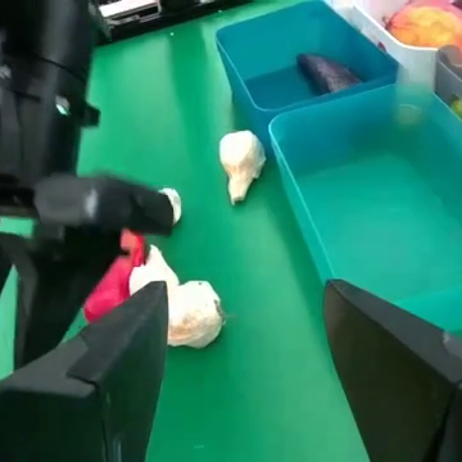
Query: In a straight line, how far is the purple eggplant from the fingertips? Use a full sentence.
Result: From the end effector fingertips to the purple eggplant it is 371 mm.
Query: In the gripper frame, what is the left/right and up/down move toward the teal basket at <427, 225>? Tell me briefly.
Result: The gripper should go 158 mm right and 49 mm down.
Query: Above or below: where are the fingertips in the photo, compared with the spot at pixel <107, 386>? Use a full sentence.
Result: In the photo, the fingertips are above the spot at pixel <107, 386>.
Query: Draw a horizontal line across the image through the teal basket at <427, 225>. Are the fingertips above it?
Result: No.
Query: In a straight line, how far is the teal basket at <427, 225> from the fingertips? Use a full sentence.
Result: From the end effector fingertips to the teal basket at <427, 225> it is 258 mm.
